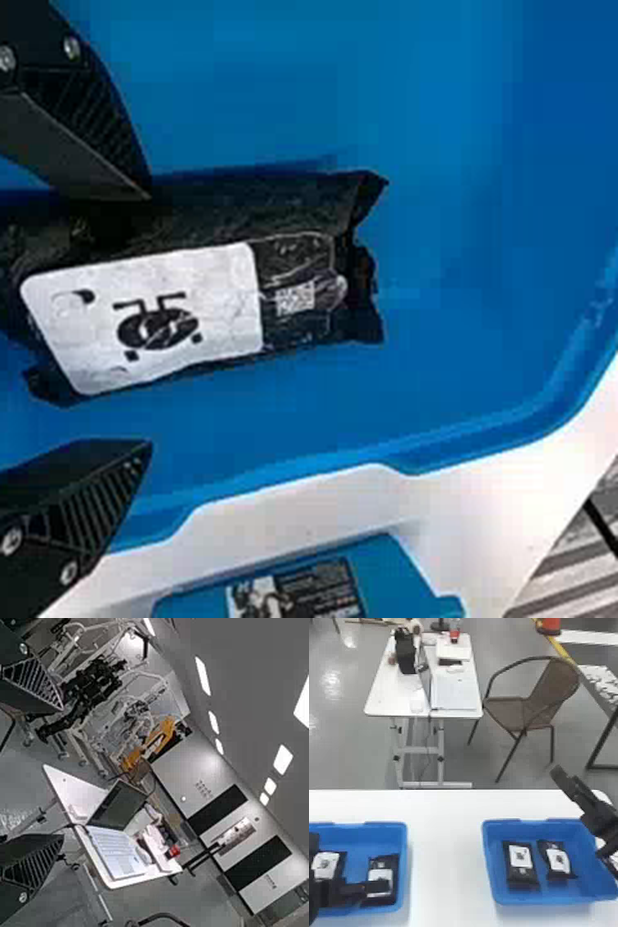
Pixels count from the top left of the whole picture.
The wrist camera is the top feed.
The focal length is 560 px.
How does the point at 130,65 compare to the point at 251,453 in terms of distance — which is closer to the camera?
the point at 130,65

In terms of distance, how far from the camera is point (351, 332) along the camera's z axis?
21.2 cm

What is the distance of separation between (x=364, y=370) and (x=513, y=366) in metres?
0.062

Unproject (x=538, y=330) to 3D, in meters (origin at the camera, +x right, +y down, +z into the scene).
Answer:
(0.090, 0.009, 0.210)

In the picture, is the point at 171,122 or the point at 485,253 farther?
the point at 485,253

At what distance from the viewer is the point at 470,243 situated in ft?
0.788

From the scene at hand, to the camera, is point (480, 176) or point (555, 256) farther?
point (480, 176)

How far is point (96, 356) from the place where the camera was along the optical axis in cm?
18.9

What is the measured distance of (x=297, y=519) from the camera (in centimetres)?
38.6

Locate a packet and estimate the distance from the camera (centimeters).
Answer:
[304,207], 18.5 centimeters

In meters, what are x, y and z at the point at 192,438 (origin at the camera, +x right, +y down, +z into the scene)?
(-0.043, 0.048, 0.210)

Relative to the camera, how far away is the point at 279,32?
171 millimetres

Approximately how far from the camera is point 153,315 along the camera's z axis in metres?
0.185

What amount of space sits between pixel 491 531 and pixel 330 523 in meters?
0.191

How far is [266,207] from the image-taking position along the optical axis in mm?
184

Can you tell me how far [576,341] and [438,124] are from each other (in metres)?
0.095

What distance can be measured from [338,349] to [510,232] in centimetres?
8.6

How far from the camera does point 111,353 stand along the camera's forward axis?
0.190 m
